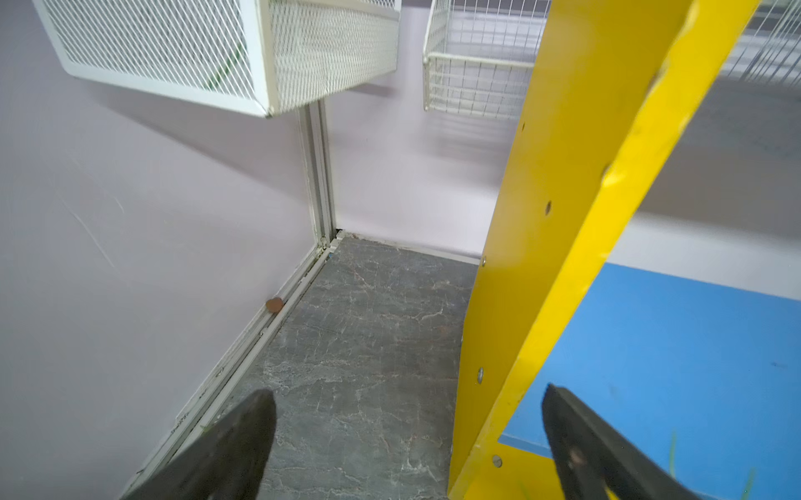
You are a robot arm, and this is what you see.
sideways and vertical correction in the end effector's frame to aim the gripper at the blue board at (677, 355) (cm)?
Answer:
21.9 centimetres right; 8.6 centimetres down.
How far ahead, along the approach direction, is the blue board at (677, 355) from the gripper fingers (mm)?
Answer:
101 millimetres.
